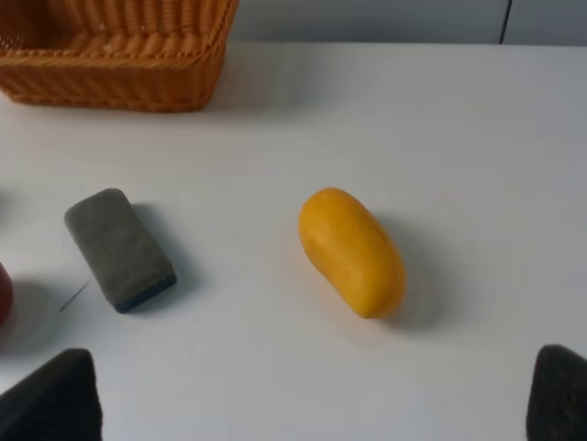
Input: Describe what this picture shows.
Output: A white tabletop holds a yellow-orange oblong object, a dark grey block, part of a red object and a brown woven basket, with black gripper fingertips at the lower corners.
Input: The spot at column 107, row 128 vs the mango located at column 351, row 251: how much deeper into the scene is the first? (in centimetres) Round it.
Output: about 18 centimeters
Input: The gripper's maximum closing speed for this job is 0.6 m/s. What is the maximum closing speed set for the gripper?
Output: The maximum closing speed is 0.6 m/s.
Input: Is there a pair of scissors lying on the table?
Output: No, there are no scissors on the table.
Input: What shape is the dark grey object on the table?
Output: A rectangular block
